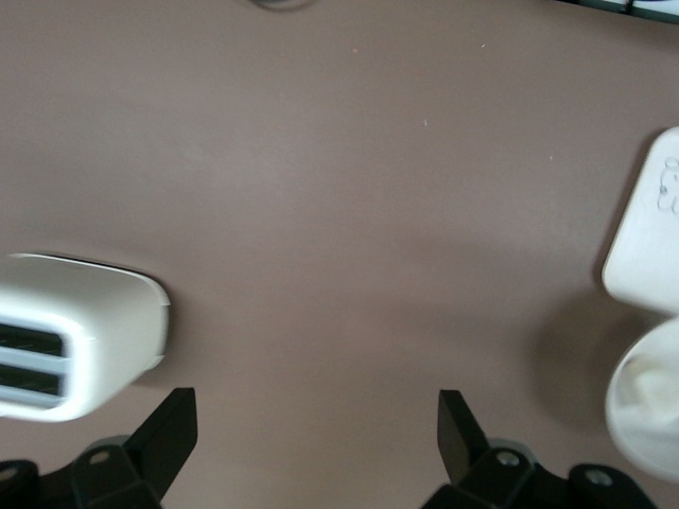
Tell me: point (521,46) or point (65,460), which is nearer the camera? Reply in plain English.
Point (521,46) is closer.
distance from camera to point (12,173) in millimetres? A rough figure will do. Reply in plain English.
Close to 524 millimetres.
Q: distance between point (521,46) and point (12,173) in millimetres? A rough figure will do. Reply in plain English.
Close to 659 millimetres.
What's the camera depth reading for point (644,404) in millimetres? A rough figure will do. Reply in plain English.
Close to 540 millimetres.
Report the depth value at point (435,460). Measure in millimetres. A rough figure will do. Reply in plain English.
Approximately 566 millimetres.
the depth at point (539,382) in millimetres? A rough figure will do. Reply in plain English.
Somewhere near 549 millimetres.
